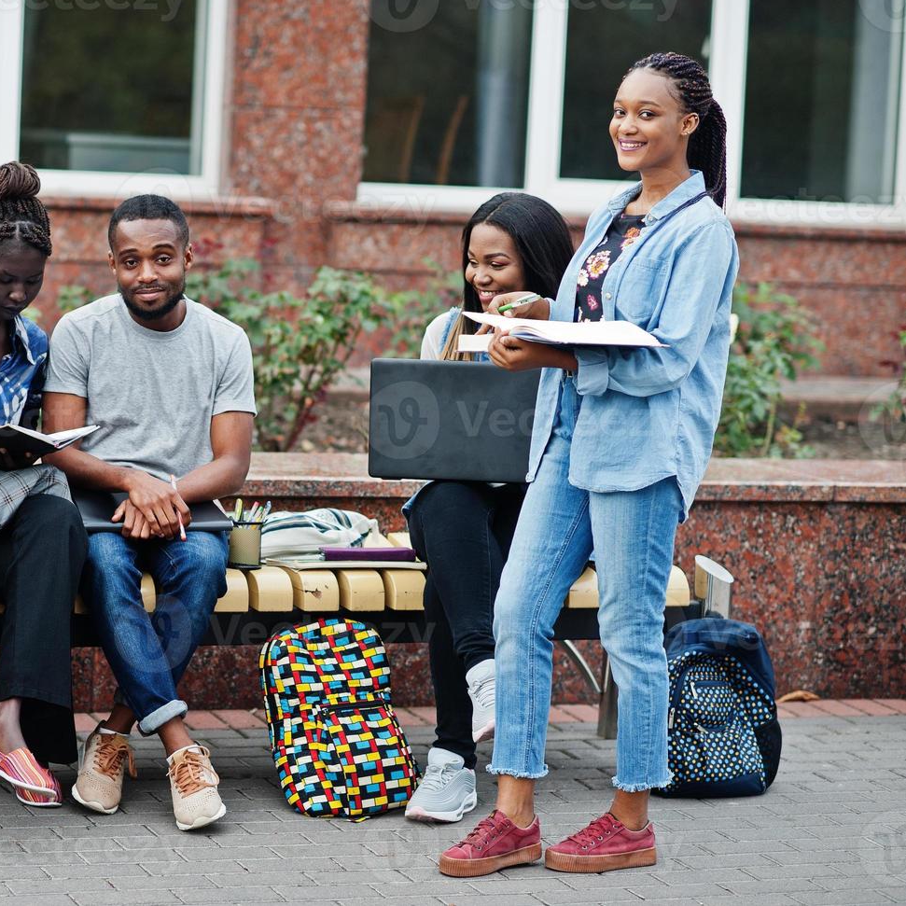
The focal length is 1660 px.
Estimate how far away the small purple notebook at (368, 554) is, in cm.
482.4
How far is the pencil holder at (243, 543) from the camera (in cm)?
470.3
